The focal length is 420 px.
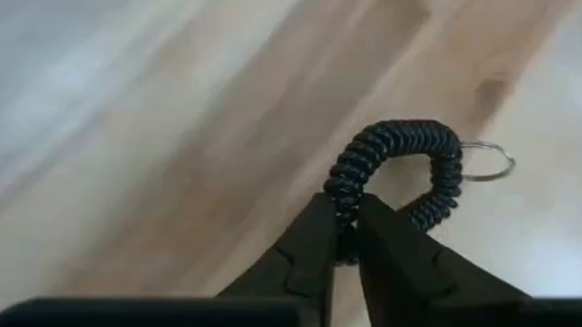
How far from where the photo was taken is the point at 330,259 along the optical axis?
7.7 cm

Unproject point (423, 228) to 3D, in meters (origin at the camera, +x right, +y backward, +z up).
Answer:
(0.041, -0.129, -0.020)

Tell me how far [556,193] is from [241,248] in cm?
12.8

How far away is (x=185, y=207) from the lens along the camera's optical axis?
0.12 m

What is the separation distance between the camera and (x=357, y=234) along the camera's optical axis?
0.10 metres

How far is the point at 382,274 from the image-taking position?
0.08 meters

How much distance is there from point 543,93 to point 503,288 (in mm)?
132

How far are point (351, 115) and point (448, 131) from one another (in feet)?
0.10

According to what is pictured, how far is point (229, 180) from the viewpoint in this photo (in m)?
0.12

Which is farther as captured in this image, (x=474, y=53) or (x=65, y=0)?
(x=474, y=53)

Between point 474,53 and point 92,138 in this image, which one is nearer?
point 92,138

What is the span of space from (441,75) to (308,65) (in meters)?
0.05

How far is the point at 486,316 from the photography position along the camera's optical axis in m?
0.04

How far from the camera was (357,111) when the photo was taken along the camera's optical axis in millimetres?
134

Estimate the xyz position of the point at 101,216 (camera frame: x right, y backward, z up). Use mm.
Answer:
(-48, -109, -13)

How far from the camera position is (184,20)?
116 mm

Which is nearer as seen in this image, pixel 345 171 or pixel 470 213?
pixel 345 171

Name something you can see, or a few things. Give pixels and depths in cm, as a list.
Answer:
- black spring keychain (400, 168): 13.9 cm
